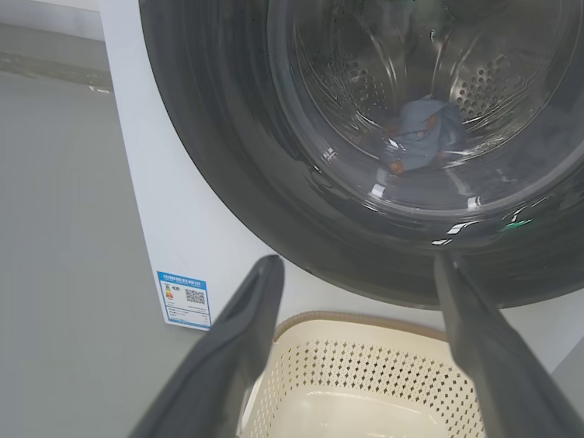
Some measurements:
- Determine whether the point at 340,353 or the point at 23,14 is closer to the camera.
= point at 340,353
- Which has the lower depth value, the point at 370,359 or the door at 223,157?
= door at 223,157
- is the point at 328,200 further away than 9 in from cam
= Yes
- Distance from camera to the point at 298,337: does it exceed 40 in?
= No
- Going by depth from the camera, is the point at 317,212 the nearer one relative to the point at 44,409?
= Yes
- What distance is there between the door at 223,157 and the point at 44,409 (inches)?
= 16.2
